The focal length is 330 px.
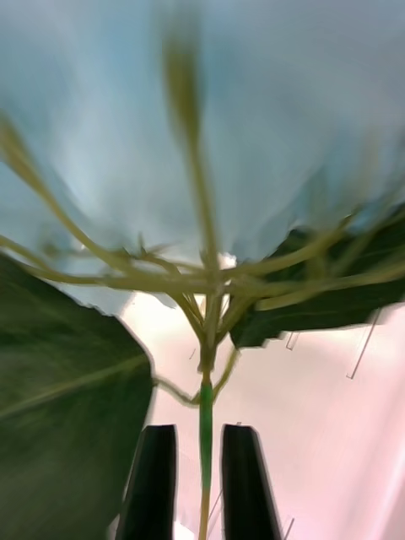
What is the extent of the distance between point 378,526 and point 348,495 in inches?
0.91

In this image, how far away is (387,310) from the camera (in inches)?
9.74

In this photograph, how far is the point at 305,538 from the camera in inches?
8.86

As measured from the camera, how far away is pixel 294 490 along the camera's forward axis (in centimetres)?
23.3

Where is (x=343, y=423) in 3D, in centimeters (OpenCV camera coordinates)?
(10.3, 11.1, 23.6)

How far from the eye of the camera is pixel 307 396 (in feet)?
0.803

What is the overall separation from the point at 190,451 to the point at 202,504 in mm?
37

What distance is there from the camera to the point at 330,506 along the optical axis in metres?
0.226

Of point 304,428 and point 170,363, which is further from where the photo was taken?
point 170,363

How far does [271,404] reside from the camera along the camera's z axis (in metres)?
0.248

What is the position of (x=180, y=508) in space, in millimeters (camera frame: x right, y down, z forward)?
(-15, 177, 243)

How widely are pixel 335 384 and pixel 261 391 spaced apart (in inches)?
2.13

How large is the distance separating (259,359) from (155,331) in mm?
87

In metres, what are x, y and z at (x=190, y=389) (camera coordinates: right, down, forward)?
(-0.008, 0.094, 0.261)

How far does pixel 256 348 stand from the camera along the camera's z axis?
0.850ft

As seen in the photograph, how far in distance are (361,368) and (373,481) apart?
2.96 inches

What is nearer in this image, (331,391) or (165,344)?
(331,391)

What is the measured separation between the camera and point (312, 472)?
0.233 m

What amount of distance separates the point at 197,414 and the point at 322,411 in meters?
0.093

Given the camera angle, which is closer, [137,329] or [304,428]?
[304,428]

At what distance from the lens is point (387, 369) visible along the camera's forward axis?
0.239 metres
